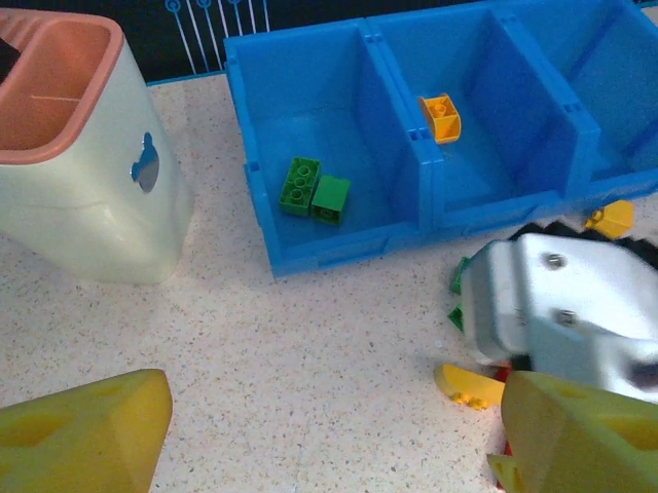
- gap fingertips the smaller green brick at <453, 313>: 31.9 cm
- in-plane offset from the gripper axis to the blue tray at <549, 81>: 20.8 cm right; 4.0 cm up
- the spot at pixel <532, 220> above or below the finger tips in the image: above
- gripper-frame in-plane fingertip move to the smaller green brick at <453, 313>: 11.5 cm right; 16.2 cm down
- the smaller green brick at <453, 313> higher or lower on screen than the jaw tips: higher
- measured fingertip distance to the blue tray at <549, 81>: 41.3 cm
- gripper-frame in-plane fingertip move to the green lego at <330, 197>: 0.6 cm left; 7.1 cm down
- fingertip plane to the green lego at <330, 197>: 32.4 cm
